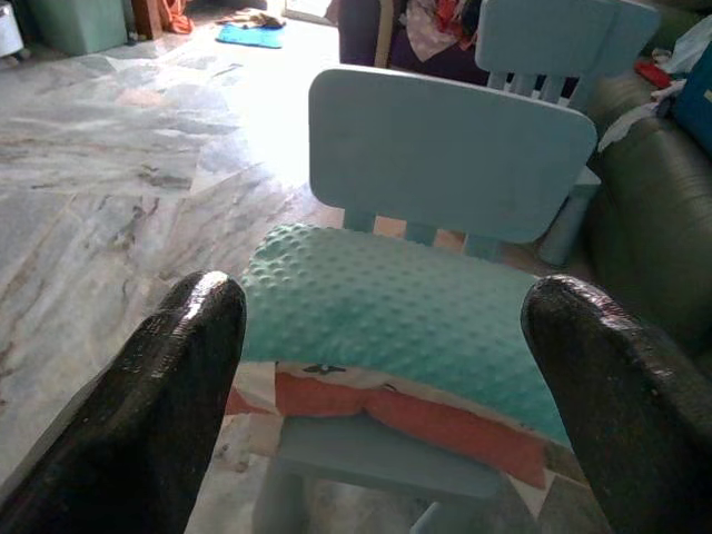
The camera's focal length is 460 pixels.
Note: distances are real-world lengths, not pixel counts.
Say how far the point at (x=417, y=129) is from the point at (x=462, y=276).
20.4cm
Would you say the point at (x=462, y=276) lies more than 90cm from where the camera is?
nope
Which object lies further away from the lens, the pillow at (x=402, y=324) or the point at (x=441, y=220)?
the point at (x=441, y=220)
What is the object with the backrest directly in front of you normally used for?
Sitting on
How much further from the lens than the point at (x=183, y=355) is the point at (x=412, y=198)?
58.9cm
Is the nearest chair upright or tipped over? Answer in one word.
Upright
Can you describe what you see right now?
Between my two dark gripper fingers is a small pale blue chair with a bumpy teal cushion-like item and a red and cream cloth on it, standing on a marble-patterned floor beside a dark green sofa.
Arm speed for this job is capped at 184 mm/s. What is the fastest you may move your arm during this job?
184 mm/s
